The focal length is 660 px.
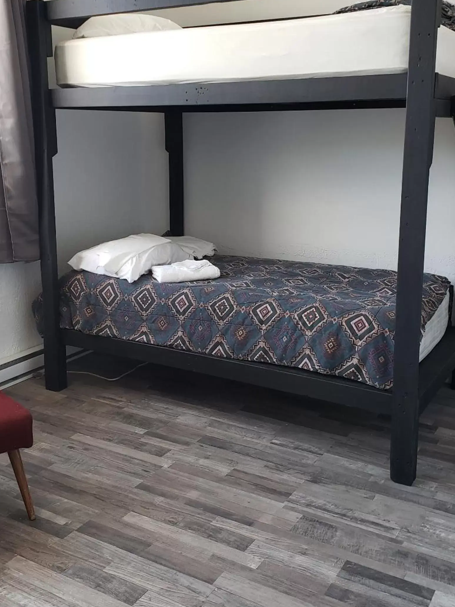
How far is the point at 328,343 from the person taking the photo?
7.94ft

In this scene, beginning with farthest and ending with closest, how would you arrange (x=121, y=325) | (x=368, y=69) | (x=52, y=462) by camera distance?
(x=121, y=325) → (x=52, y=462) → (x=368, y=69)

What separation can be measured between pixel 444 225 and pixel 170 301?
52.6 inches

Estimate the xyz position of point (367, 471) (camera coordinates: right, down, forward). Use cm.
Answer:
(50, 60, 237)

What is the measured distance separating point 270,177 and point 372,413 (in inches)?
53.4

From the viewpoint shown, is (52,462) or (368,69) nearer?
(368,69)

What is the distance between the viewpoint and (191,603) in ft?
5.67

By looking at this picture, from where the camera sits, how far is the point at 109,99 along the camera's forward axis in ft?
8.68

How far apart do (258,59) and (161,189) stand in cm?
169

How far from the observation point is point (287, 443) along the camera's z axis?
8.50 ft

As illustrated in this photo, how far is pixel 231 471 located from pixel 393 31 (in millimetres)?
1571

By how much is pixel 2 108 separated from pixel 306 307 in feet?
4.92

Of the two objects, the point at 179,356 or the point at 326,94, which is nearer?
the point at 326,94

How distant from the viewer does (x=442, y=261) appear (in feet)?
10.2

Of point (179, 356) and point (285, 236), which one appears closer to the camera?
point (179, 356)

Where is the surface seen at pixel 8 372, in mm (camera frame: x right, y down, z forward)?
(-1034, 324, 3167)

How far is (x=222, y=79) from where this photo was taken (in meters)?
2.36

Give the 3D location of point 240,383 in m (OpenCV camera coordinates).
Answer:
(0.06, 0.38, 3.21)

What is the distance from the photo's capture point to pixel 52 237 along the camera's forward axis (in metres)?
2.97

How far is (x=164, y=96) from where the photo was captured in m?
2.51

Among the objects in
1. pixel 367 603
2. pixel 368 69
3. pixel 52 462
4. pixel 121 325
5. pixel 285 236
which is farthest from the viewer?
pixel 285 236

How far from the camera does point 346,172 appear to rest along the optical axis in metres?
3.26

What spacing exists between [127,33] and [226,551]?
81.3 inches
